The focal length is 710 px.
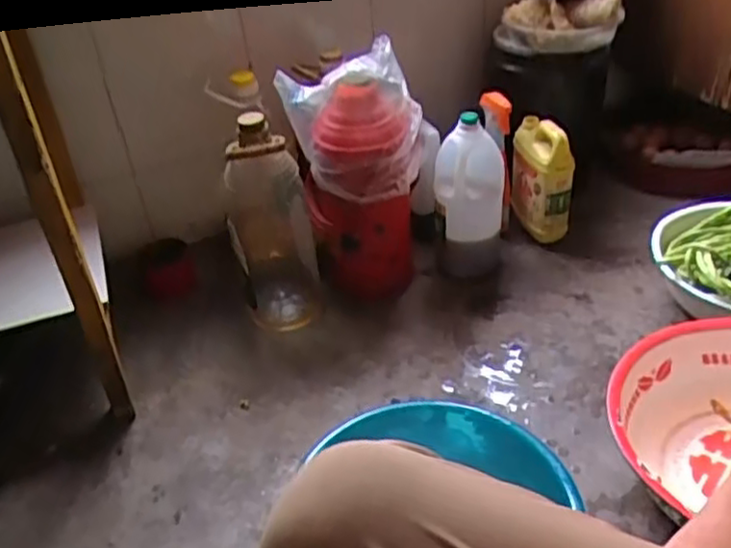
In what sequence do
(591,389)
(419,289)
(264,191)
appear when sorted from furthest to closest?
(419,289), (264,191), (591,389)

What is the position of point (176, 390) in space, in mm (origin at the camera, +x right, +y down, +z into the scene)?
(-288, 178, 1077)

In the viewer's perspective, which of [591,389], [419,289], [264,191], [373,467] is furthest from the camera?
[419,289]

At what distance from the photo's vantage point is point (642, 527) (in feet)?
2.712

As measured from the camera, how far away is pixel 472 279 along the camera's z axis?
1.296m

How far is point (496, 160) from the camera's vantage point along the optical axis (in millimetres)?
1217

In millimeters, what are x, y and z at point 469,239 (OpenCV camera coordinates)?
(182, -60, 1234)

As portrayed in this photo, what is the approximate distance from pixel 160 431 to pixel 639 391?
0.660 m

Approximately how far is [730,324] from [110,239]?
41.90 inches

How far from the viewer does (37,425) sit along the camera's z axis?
39.85 inches

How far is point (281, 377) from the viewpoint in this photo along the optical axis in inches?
43.93

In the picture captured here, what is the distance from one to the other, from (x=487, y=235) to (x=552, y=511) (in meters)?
0.863

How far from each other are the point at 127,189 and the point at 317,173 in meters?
0.363

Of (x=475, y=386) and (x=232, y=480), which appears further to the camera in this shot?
(x=475, y=386)

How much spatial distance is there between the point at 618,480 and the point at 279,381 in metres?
0.513

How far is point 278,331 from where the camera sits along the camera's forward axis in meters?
1.184

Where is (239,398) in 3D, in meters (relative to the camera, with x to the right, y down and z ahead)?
(-0.190, 0.187, 1.063)

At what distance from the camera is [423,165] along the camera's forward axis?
4.195ft

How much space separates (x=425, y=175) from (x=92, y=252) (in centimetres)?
58.9

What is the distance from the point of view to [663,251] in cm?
112.5

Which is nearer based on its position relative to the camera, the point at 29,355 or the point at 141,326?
the point at 29,355

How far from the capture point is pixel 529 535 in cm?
37.4

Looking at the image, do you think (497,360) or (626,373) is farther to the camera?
(497,360)
